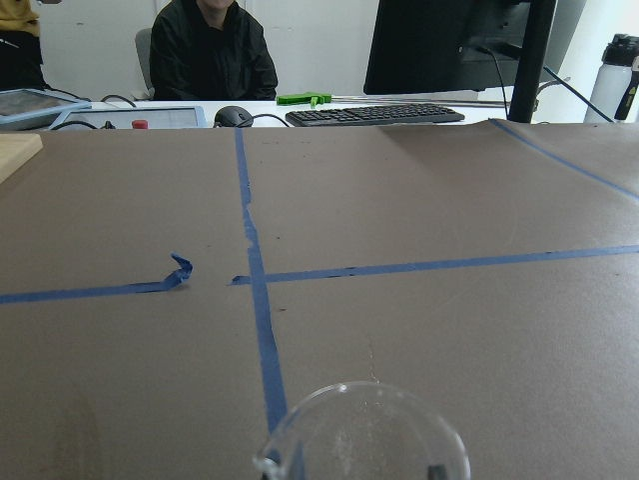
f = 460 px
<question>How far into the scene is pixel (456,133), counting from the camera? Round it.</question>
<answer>68 cm or so.</answer>
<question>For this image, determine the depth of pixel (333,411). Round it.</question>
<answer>Around 22 cm.</answer>
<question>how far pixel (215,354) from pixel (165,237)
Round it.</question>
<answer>They're about 15 cm apart.</answer>
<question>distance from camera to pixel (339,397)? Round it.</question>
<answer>The depth is 22 cm.</answer>
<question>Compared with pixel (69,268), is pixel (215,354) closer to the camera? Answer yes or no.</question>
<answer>yes</answer>
